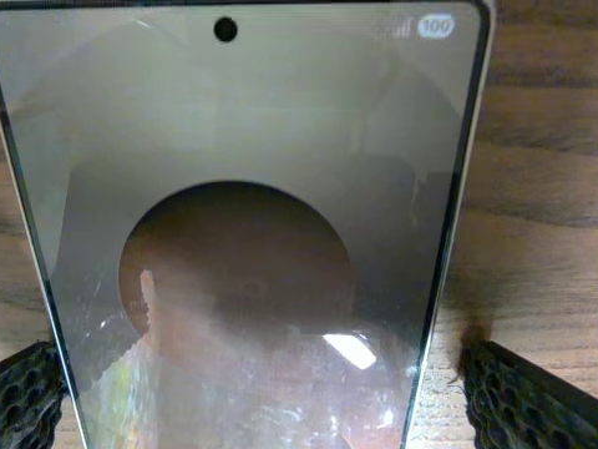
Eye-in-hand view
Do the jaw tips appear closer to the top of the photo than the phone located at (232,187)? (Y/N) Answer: N.
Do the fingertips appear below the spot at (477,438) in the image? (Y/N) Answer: N.
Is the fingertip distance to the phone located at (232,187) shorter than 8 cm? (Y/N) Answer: Y.
